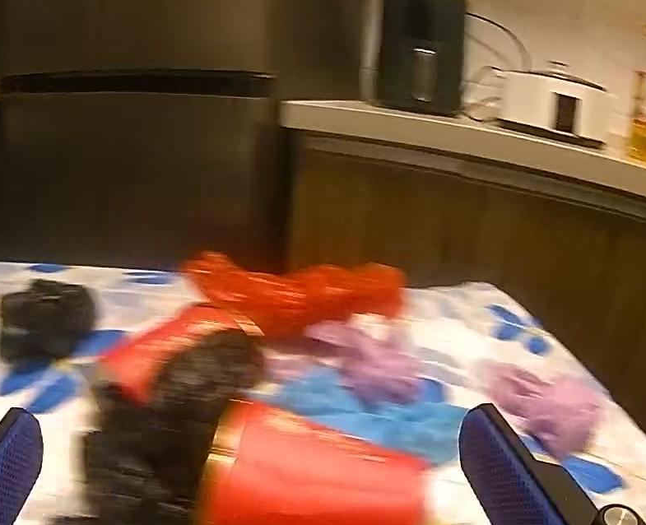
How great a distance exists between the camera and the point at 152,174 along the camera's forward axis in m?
0.927

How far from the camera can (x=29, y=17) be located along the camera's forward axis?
91.8cm

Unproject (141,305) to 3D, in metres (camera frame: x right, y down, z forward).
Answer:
(-0.150, 0.036, 0.404)

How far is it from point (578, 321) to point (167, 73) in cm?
88.9

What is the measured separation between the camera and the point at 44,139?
99.8 cm

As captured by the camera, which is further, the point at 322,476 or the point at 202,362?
the point at 202,362

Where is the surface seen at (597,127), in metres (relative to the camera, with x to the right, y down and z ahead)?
(0.632, -0.302, 1.007)

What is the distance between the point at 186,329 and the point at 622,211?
0.819 meters

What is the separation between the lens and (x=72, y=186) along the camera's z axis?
3.293ft

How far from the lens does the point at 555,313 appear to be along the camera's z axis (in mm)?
888

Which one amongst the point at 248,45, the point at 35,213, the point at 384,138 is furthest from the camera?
the point at 35,213

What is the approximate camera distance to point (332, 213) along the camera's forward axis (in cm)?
98.5

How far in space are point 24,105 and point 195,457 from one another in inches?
44.46

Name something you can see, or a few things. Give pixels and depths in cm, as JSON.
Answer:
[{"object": "tipped red cup", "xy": [312, 507], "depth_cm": 17.3}]

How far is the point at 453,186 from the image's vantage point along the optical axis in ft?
2.925

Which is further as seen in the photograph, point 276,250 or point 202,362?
point 276,250

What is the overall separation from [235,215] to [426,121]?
1.241ft

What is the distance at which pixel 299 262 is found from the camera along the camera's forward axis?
104.0 centimetres
